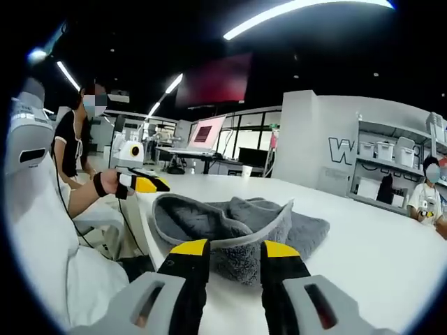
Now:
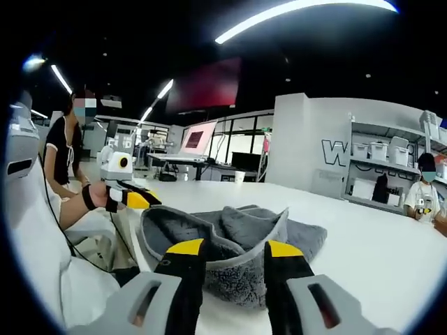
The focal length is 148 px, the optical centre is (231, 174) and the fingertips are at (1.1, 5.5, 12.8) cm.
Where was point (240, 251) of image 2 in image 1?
[249, 232]
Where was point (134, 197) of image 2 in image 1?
[143, 182]
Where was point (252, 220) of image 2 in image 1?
[258, 211]
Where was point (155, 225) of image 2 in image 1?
[166, 213]
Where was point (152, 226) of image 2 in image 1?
[163, 214]
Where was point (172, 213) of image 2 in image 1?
[182, 201]
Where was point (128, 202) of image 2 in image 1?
[137, 186]
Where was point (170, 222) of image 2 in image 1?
[180, 210]
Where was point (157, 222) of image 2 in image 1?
[168, 210]
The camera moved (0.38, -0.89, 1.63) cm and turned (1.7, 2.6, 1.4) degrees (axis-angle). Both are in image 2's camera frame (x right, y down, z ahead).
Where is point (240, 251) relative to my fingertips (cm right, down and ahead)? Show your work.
In image 1: (249, 232)
Lens distortion: too large to triangulate
Depth by eye ≈ 14.4 cm
Right of the camera ≈ 1.0 cm
Down from the camera ≈ 8.4 cm
From the fingertips = (right, down, depth) - fingertips = (1.0, 8.4, 14.4) - (1.1, 5.5, 12.8) = (-0.1, 2.9, 1.6) cm
Would the fingertips close on that exact spot? no
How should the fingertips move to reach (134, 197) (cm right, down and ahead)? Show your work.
In image 1: (143, 182)
Lens distortion: too large to triangulate
Depth by eye ≈ 22.9 cm
Right of the camera ≈ -18.1 cm
Down from the camera ≈ 4.2 cm
From the fingertips = (right, down, depth) - fingertips = (-18.1, 4.2, 22.9) - (1.1, 5.5, 12.8) = (-19.2, -1.3, 10.1) cm
Would the fingertips close on that exact spot? no
